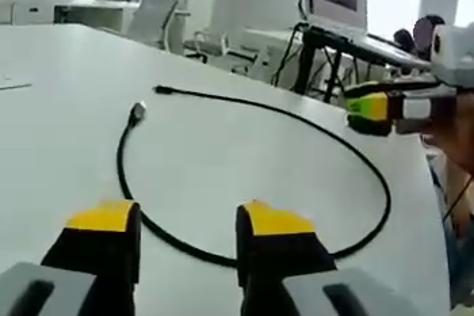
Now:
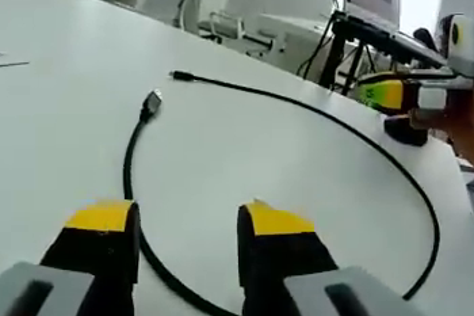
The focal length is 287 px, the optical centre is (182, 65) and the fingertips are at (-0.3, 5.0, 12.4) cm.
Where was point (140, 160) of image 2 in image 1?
[131, 159]
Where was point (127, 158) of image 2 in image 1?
[119, 158]
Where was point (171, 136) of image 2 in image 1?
[159, 141]
